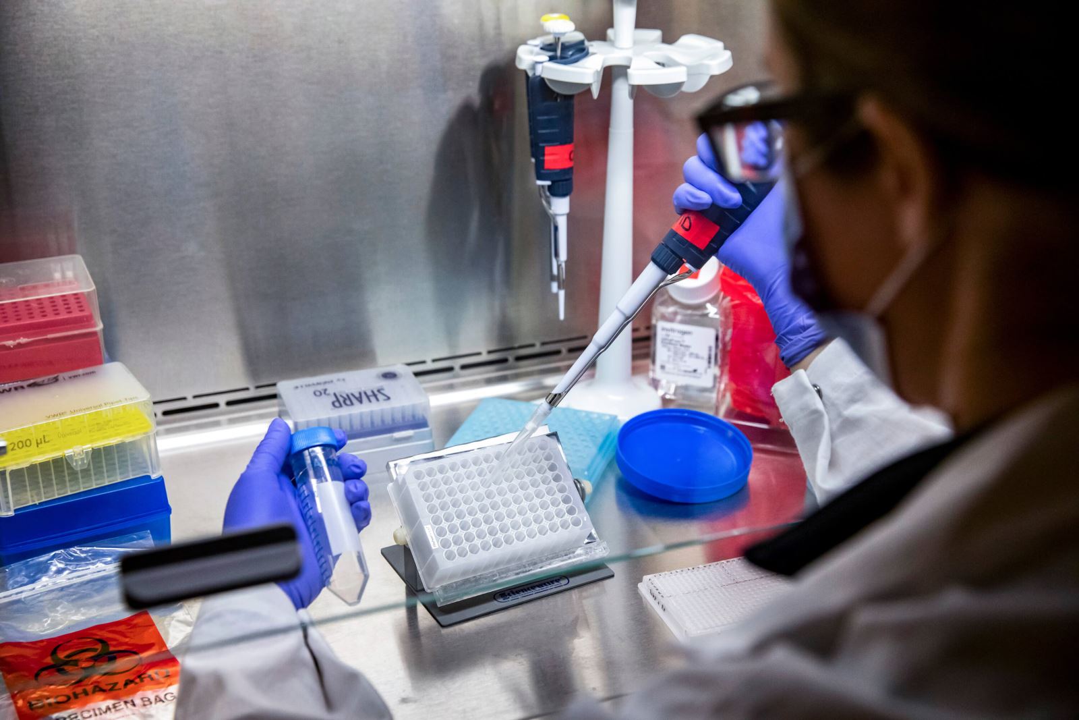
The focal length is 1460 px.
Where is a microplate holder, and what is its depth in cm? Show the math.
Position in the image: (491, 517)
Edge pixels: (398, 515), (591, 521)
Size in the image = √((591 − 398)² + (521 − 515)²) = 193 px
True size ≈ 12.5 cm
Depth = focal length × true size ÷ size in the image = 1460 × 12.5 ÷ 193 = 94.6 cm
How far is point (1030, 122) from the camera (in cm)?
63.5
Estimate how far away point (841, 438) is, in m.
1.04
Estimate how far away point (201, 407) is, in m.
1.20
